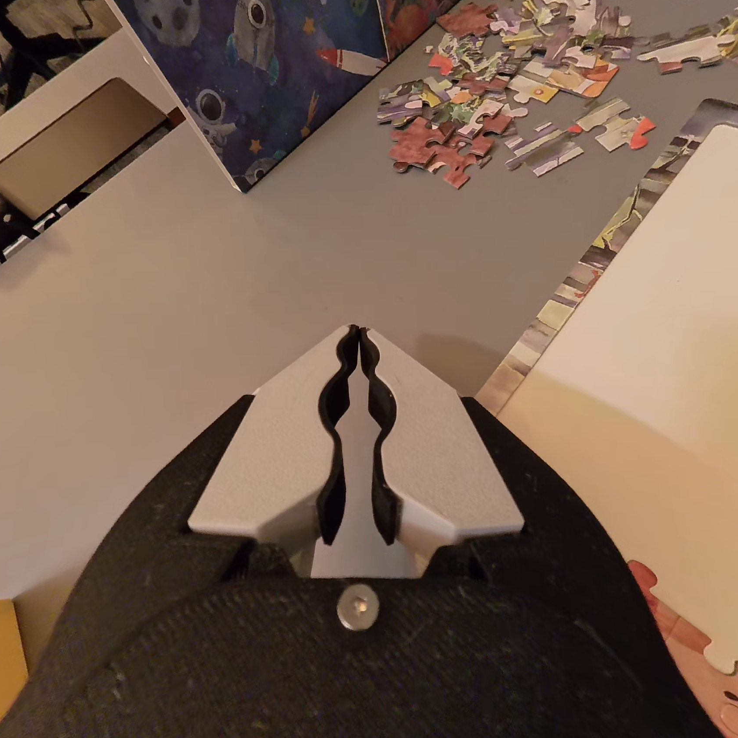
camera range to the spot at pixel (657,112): 21.2 centimetres
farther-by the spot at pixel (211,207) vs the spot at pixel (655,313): 7.3 centimetres
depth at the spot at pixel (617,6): 24.2 centimetres
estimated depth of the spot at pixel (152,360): 21.1 centimetres
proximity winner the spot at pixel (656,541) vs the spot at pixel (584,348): the spot at pixel (656,541)
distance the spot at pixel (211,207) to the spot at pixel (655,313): 27.5 centimetres
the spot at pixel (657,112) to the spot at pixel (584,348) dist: 16.3 centimetres
